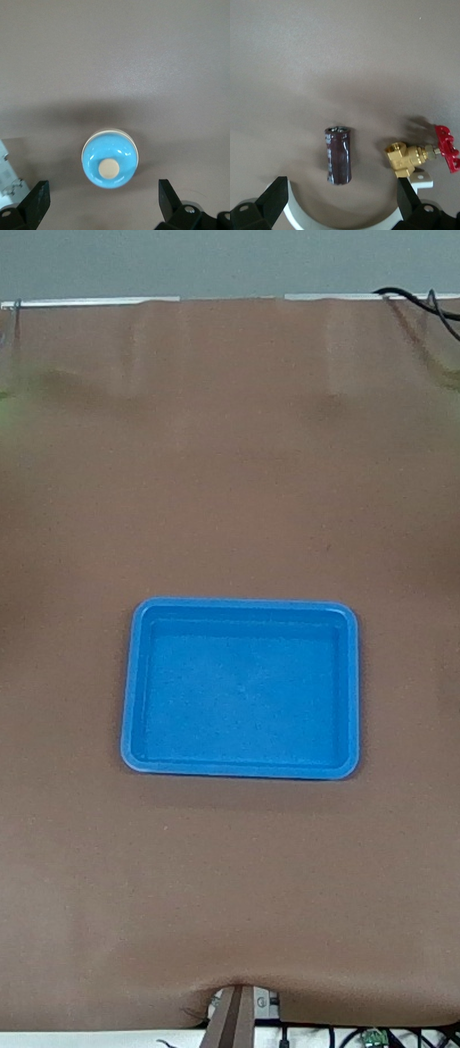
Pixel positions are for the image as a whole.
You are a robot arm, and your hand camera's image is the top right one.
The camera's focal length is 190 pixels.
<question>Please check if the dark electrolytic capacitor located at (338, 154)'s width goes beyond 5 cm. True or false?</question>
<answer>False</answer>
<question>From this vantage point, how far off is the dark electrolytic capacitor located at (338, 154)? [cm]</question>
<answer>20.3 cm</answer>
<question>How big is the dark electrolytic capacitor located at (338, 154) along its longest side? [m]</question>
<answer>0.066 m</answer>
